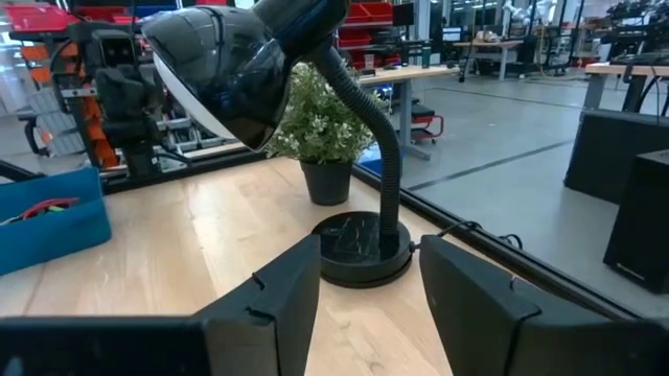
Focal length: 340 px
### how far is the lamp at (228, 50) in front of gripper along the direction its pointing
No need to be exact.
17 cm

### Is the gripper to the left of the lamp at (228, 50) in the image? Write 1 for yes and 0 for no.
0

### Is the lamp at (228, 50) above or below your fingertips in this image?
above

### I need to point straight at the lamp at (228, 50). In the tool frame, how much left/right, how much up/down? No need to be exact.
left: 9 cm, up: 6 cm

